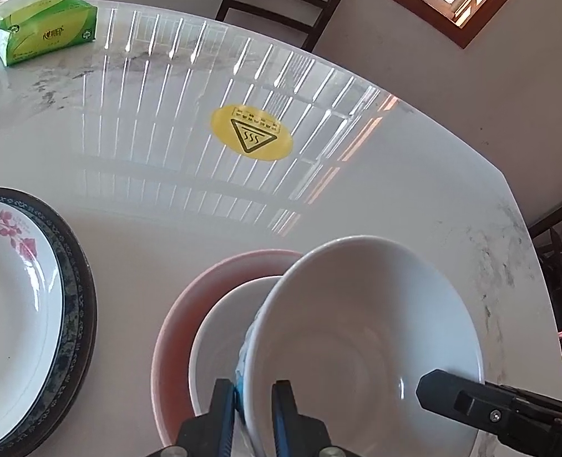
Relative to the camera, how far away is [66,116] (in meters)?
0.292

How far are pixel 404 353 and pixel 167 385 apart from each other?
11.6 cm

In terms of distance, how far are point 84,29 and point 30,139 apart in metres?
0.215

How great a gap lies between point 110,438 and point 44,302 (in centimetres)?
9.6

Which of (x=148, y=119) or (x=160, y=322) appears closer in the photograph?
(x=160, y=322)

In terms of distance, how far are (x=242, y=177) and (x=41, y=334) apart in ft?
0.759

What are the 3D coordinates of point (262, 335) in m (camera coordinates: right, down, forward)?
(-0.006, 0.034, 0.104)

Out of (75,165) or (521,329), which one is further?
(521,329)

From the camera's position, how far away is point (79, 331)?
0.168 meters

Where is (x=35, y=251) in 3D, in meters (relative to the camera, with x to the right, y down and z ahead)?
(-0.158, 0.007, 0.179)

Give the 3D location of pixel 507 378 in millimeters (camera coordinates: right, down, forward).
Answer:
(324, 187, 366)

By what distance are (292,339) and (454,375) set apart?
0.083 m

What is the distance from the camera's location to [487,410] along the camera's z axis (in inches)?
4.19

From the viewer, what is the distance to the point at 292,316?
138 mm

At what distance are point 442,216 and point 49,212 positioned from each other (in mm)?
494

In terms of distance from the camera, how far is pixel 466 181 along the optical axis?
614 millimetres

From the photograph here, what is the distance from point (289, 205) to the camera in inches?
13.43

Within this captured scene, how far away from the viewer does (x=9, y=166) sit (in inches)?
9.26

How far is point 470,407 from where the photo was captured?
0.113m

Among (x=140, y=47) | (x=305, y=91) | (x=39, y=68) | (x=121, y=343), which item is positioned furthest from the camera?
(x=305, y=91)

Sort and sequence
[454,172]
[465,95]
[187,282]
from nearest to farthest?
[187,282], [454,172], [465,95]

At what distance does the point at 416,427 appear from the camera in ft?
0.449

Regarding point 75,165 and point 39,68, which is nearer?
point 75,165
